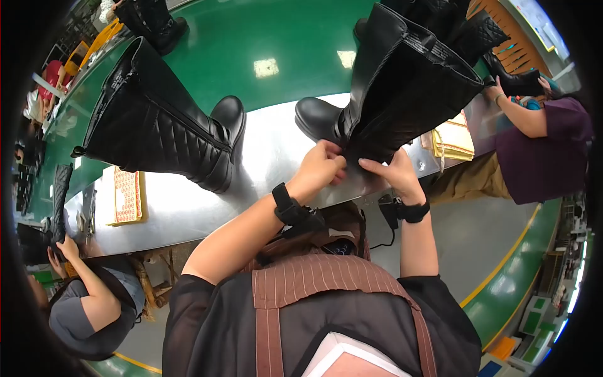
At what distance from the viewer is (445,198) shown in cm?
84.2

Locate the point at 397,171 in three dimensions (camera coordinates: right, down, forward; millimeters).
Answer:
(155, -23, 301)

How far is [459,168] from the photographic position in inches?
27.70

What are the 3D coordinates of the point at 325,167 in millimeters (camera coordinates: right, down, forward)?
(28, -26, 279)

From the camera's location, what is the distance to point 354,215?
53.8 cm

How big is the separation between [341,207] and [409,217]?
0.777ft

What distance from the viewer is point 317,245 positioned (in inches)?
15.40

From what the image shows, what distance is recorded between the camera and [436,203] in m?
0.91

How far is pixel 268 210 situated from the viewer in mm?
270

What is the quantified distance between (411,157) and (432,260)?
243 mm

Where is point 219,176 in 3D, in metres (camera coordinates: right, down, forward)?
(-0.152, -0.016, 0.315)

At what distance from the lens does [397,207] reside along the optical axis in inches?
13.12

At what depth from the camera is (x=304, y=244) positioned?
1.278ft

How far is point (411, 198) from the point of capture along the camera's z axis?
301 mm
